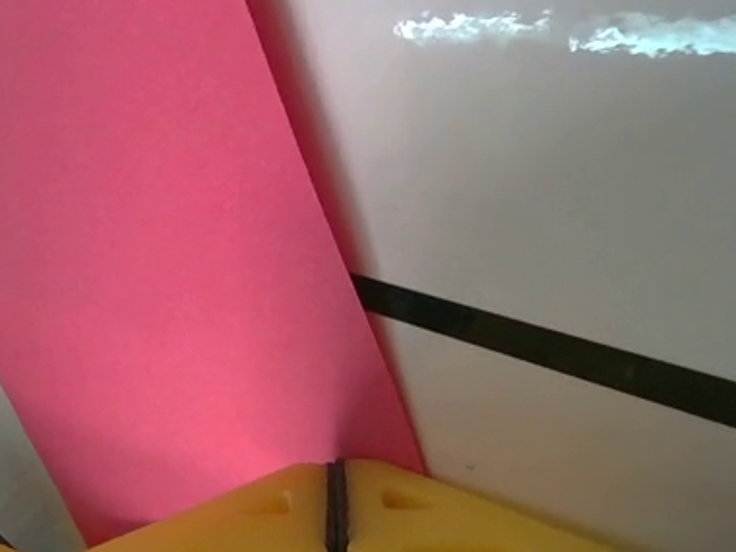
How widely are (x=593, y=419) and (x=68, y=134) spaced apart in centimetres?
8.1

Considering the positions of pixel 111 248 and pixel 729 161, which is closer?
pixel 729 161

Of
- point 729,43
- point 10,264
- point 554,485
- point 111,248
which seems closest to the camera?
point 729,43

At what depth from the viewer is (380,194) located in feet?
0.26

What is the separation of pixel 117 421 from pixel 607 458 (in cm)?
8.7

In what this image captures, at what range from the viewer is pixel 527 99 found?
0.07 m

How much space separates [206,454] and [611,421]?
0.07 m

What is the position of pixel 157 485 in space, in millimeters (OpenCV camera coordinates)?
(-35, 35, 127)

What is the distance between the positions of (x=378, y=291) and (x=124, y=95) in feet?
0.14

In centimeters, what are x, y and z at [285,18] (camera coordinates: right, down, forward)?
(-0.9, -2.8, 8.0)

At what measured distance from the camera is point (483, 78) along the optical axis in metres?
0.07

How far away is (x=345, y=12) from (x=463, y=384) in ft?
0.13

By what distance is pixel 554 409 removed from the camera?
0.241 feet

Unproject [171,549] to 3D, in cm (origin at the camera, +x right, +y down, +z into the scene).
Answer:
(-1.8, 2.5, 7.0)

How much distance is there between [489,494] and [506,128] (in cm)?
3.9

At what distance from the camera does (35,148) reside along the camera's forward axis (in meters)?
0.12

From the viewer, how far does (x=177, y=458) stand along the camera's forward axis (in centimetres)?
12.0

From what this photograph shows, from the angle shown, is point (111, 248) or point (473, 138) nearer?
point (473, 138)

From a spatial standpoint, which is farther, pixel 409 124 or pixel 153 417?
pixel 153 417

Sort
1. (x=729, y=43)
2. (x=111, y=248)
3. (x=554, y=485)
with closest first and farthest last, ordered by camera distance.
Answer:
(x=729, y=43)
(x=554, y=485)
(x=111, y=248)

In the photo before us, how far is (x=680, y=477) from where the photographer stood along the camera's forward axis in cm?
6.7

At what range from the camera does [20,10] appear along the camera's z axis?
4.11 inches

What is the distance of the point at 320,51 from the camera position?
0.257ft
